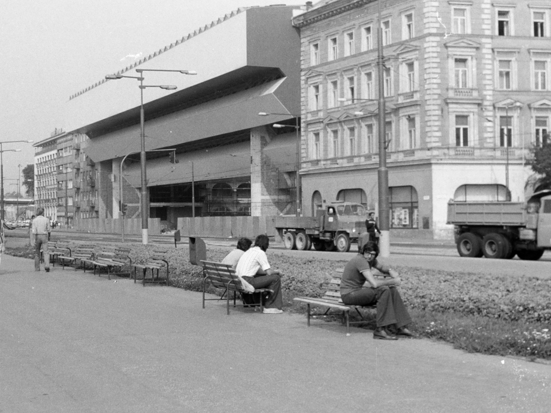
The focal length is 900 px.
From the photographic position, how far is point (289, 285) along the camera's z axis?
57.5 feet

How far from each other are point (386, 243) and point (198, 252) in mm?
6708

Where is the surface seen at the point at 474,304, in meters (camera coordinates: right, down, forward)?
(2.89, 1.42, 13.12)

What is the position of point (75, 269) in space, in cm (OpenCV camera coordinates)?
(-587, 185, 2669)

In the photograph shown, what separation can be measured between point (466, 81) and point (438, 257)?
87.8 feet

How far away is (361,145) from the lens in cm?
6150

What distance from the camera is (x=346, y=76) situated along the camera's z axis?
63188 mm

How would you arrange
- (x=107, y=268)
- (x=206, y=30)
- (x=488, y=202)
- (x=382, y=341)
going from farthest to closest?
(x=206, y=30), (x=488, y=202), (x=107, y=268), (x=382, y=341)

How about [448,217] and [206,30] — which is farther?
[206,30]

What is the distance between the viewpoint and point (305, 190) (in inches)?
2656

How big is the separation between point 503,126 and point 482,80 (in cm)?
310

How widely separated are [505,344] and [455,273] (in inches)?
309

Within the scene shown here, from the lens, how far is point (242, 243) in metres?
16.3

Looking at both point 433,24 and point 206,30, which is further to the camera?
point 206,30

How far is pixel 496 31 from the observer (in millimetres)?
55882

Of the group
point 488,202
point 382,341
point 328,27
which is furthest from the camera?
point 328,27

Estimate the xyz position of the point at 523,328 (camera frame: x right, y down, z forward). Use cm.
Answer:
(310, 153, 1130)

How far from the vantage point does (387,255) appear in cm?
2730

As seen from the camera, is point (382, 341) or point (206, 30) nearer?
point (382, 341)

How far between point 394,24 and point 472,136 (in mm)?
9212

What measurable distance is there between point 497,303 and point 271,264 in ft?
31.2

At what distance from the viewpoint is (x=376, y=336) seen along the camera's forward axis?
11929mm

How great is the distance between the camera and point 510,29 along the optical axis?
5609 centimetres
